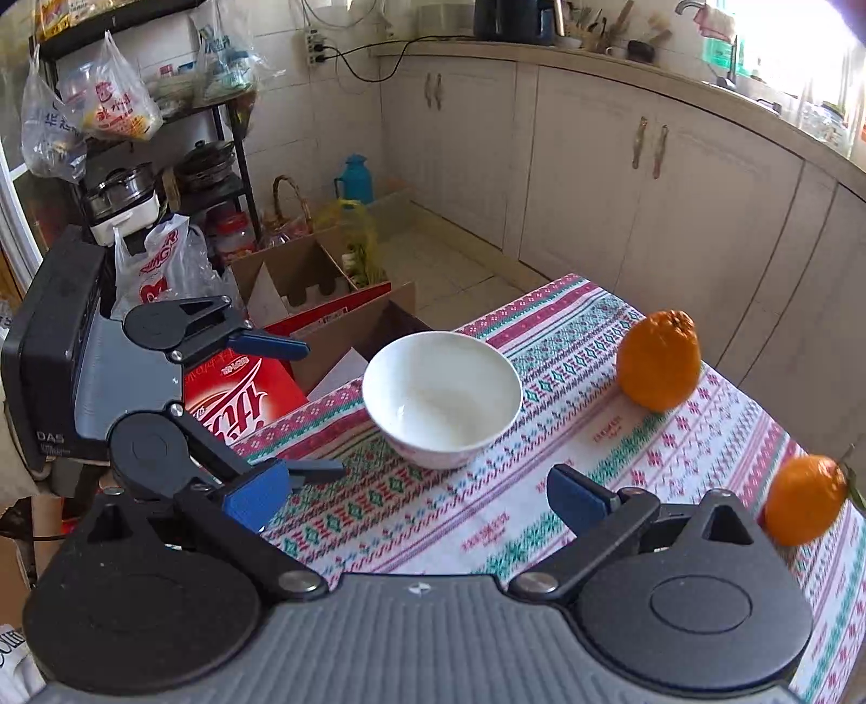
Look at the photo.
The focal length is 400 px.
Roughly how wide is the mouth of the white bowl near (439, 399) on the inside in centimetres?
10.3
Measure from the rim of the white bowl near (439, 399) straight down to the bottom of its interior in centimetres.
5.3
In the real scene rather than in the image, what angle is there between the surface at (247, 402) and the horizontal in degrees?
3
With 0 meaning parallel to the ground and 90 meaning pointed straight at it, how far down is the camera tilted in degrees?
45
